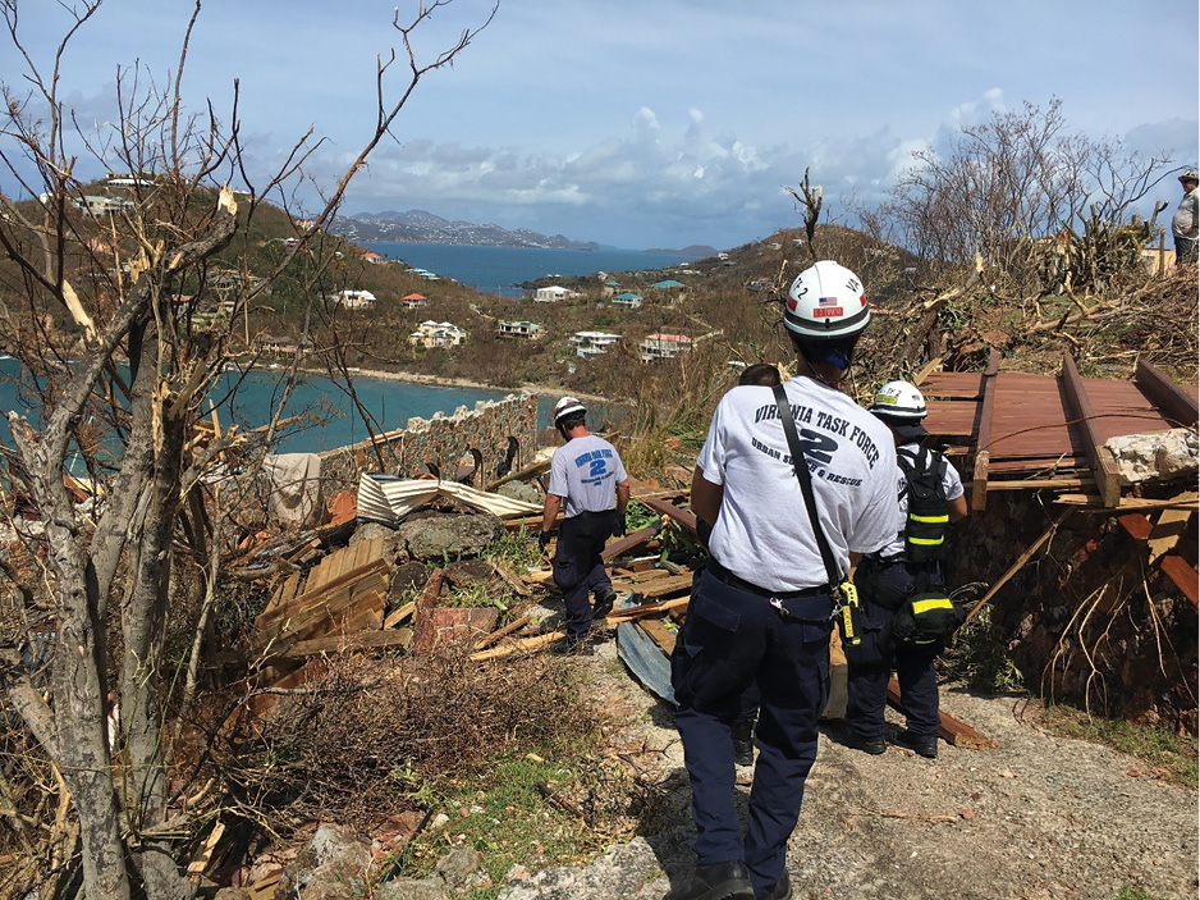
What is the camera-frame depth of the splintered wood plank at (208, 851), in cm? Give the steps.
Edge pixels: (224, 824), (189, 879)
True span across the view: about 34.1 cm
Apparent span = sqrt((224 - 189)^2 + (879 - 824)^2) = 65 px
Focal length: about 850 px
Depth = focal length * true span / apparent span = 850 * 34.1 / 65 = 445.9 cm
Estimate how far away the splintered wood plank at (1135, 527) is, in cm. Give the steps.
Edge pixels: (1118, 523), (1152, 523)
True span across the view: about 16.8 cm
Apparent span = 1152 - 1118 = 34 px
Depth = focal length * true span / apparent span = 850 * 16.8 / 34 = 420.0 cm
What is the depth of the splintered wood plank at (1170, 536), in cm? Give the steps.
Edge pixels: (1182, 509), (1150, 563)
True span across the view: about 31.5 cm
Apparent span = sqrt((1182 - 1150)^2 + (563 - 509)^2) = 63 px
Depth = focal length * true span / apparent span = 850 * 31.5 / 63 = 425.0 cm
